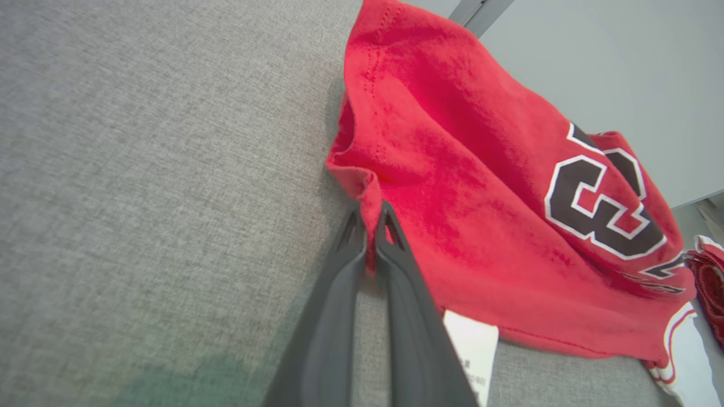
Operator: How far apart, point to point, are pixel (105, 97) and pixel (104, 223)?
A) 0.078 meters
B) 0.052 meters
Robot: B) 0.052 meters
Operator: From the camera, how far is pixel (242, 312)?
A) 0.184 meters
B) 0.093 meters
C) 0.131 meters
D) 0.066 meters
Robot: B) 0.093 meters
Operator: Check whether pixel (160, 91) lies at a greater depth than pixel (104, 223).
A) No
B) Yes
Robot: B) Yes
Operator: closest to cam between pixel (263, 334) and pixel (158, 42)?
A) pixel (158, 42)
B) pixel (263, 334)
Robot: B) pixel (263, 334)
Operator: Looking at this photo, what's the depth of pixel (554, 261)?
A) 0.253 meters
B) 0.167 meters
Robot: B) 0.167 meters
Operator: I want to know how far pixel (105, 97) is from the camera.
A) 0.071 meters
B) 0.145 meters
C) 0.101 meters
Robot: C) 0.101 meters
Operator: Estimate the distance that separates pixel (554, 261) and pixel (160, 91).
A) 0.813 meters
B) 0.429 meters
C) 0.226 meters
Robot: C) 0.226 meters
